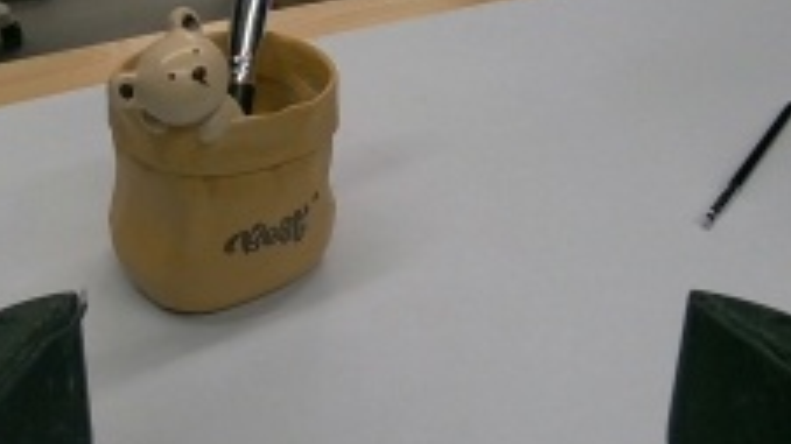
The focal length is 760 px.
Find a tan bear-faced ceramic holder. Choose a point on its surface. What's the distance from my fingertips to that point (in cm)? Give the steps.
Where the fingertips would meet: at (366, 340), depth ≈ 11.4 cm
Tan bear-faced ceramic holder: at (222, 197), depth ≈ 24.8 cm
Ahead = object depth - fingertip depth = 24.8 - 11.4 = 13.4 cm
Right of the fingertips ≈ -3.6 cm
Down from the fingertips ≈ -3.8 cm
Distance = √(ahead² + right² + down²) = √(13.4² + (-3.6)² + (-3.8)²) = 14.4 cm
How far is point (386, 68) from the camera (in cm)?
44.1
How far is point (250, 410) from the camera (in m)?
0.248
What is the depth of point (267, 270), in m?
0.275
